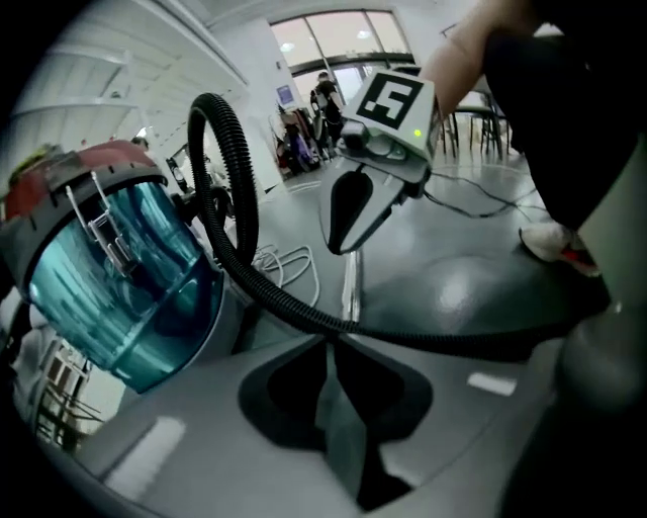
- What is the true 3D distance from the spot at pixel (377, 268) to the spot at pixel (287, 309)? Roughly is fine.
- 8 inches
- Give me the direct distance from the spot at pixel (306, 309) to the spot at pixel (373, 172). Roughly is fine.
- 7 inches
- Compare the spot at pixel (287, 309) with the spot at pixel (265, 271): which one is closer to the camera?
- the spot at pixel (287, 309)
- Can you tell me which is farther away, the spot at pixel (420, 172) or the spot at pixel (306, 309)?
- the spot at pixel (306, 309)
- Estimate depth: the spot at pixel (261, 230). Roughly is fine.
- 30 inches
- Which of the spot at pixel (377, 268) or the spot at pixel (373, 172) is the shorter distance from the camera?
- the spot at pixel (373, 172)
- Tell me the distance between the spot at pixel (265, 271) and the spot at pixel (261, 230). Roughly is fine.
- 17 inches
